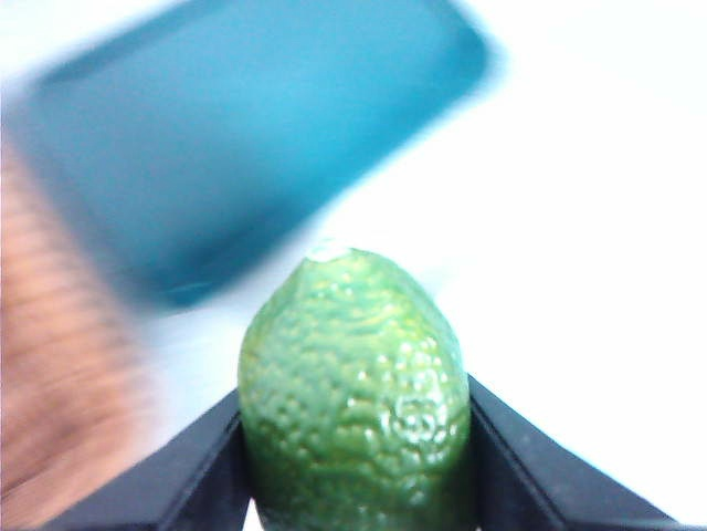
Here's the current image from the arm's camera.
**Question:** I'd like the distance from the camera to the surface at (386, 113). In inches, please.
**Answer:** 12.5

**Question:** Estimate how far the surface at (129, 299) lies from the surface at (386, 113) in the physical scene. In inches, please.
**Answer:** 7.3

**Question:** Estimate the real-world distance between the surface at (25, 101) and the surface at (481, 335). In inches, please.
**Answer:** 11.5

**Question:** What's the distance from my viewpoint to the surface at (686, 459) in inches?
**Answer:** 11.9

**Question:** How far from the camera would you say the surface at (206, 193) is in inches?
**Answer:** 11.3

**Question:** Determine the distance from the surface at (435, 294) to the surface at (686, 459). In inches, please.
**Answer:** 7.1

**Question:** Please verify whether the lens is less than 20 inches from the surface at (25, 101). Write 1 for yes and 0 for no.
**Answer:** 1

